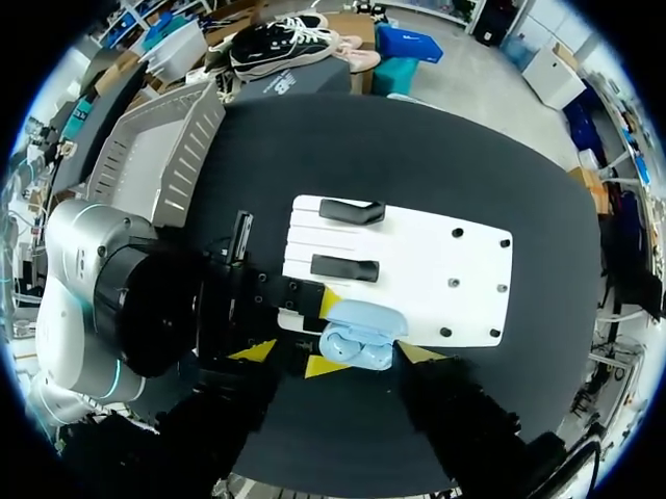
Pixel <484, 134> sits 25.4 cm from the camera.
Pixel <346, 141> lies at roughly 26.4 cm from the camera.
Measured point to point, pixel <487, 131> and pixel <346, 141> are 24.5 cm apart.
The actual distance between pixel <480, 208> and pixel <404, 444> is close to 36.4 cm.
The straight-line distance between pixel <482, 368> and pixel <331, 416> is 22.2 cm.
